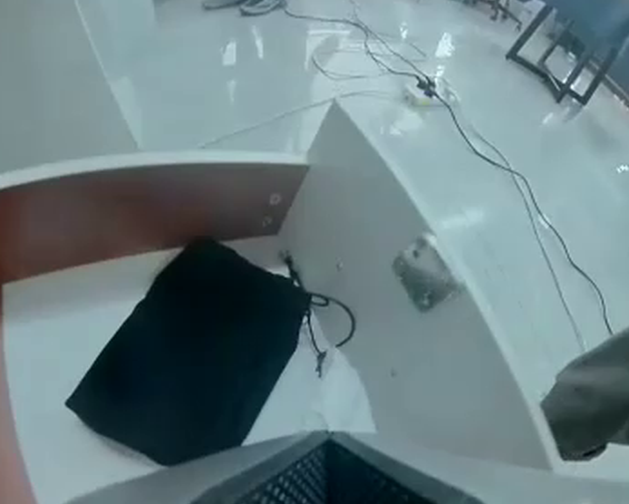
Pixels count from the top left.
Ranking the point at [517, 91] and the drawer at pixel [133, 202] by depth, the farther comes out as the point at [517, 91].
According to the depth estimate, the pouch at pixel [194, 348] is 182 millimeters from the camera.
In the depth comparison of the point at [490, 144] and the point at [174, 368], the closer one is the point at [174, 368].
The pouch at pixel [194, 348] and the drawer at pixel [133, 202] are 115 millimeters apart.
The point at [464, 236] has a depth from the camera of 589 millimeters.
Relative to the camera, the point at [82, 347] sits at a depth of 165 millimeters.
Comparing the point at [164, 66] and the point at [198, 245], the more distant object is the point at [164, 66].
